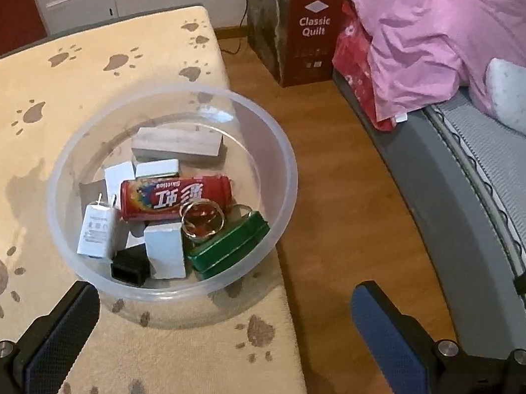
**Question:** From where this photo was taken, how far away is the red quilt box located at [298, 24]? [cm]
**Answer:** 116.7 cm

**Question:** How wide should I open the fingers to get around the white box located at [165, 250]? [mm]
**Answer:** 30 mm

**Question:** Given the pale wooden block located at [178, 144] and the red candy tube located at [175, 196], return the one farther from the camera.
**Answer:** the pale wooden block

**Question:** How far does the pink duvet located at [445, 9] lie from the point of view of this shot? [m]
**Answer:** 0.660 m

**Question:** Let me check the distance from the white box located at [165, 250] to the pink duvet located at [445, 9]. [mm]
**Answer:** 1072 mm

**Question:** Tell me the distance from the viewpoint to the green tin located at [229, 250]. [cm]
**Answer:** 21.6 cm

